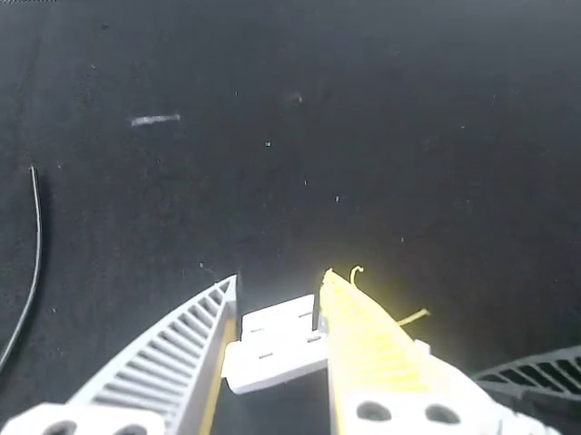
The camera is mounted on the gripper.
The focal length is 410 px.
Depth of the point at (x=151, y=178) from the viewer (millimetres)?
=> About 255 mm from the camera.
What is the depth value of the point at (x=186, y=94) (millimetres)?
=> 305 mm or so.
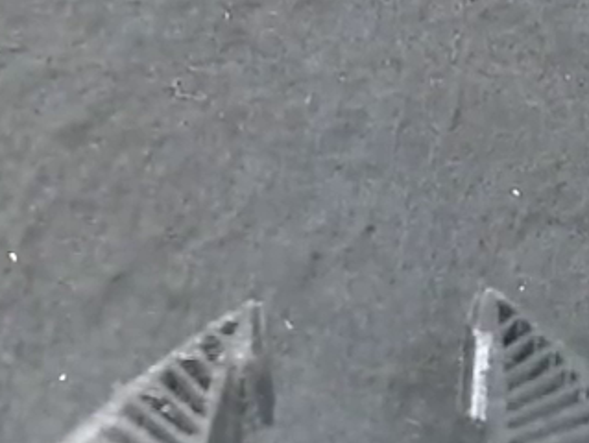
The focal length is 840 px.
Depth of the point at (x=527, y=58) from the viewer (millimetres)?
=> About 178 mm from the camera.
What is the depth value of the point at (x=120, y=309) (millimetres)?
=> 173 mm or so.
